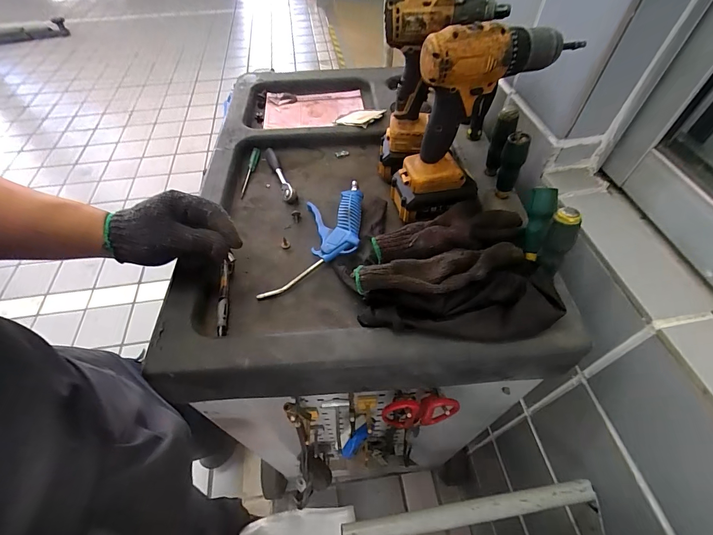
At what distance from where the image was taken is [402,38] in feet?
1.330

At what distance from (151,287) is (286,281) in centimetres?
135.7

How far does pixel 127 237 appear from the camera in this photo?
367 millimetres

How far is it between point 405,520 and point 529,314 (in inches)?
12.21

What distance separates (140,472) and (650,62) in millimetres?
767

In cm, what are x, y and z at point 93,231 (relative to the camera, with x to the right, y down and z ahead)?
(-28.1, -3.8, 36.6)

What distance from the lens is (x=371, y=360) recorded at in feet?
1.163

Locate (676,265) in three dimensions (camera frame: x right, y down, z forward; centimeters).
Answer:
(39.6, -0.3, 42.3)

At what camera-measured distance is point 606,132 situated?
1.578 feet

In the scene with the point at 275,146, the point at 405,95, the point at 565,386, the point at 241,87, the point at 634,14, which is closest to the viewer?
the point at 634,14

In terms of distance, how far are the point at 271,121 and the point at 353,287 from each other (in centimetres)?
44.6

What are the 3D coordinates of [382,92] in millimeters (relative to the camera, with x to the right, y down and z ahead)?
(58, -383, 748)

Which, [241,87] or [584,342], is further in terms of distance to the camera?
[241,87]

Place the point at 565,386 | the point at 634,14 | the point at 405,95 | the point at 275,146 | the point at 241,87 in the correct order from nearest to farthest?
the point at 634,14, the point at 405,95, the point at 565,386, the point at 275,146, the point at 241,87

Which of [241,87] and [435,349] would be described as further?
[241,87]

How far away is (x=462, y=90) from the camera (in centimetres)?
38.3

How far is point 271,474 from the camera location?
1.019 m

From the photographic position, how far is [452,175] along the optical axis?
0.459 m

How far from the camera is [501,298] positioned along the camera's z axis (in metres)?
0.380

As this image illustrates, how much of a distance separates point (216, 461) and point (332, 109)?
1.059m

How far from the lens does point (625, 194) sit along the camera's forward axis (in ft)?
1.638

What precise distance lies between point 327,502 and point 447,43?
1257 mm

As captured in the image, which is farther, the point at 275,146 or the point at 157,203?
the point at 275,146
